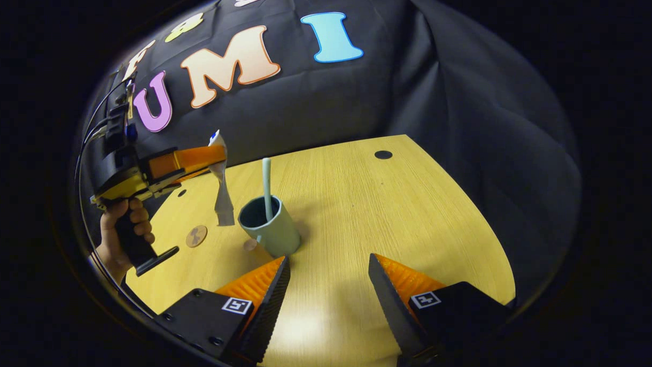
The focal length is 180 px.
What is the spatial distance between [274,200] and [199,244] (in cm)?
29.3

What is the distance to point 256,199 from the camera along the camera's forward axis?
0.938 feet

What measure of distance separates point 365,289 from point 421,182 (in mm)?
309

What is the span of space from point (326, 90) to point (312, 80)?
0.066m

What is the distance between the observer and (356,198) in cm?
38.3

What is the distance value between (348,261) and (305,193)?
0.233 m

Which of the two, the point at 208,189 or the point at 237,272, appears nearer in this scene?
the point at 237,272

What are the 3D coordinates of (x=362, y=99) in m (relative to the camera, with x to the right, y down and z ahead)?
(0.129, -0.342, 0.542)

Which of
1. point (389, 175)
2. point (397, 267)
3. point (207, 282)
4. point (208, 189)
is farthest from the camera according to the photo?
point (208, 189)

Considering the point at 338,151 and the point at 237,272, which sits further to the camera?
the point at 338,151

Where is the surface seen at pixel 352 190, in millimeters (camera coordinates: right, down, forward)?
(64, 18, 409)

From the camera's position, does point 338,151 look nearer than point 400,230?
No

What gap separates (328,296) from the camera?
0.689 feet

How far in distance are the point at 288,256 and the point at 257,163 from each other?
49.2 centimetres

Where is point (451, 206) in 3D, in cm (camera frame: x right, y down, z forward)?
(27.0, 5.4, 29.6)

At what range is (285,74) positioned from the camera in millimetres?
462

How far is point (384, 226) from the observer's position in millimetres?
302

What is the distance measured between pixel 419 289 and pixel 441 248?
21.2 cm

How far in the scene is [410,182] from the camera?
38.8cm

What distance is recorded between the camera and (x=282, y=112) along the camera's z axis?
1.822 feet

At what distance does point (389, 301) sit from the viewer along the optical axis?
8.0 cm

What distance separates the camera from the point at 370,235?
0.961 feet

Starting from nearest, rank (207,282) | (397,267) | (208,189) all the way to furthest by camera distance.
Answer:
(397,267), (207,282), (208,189)
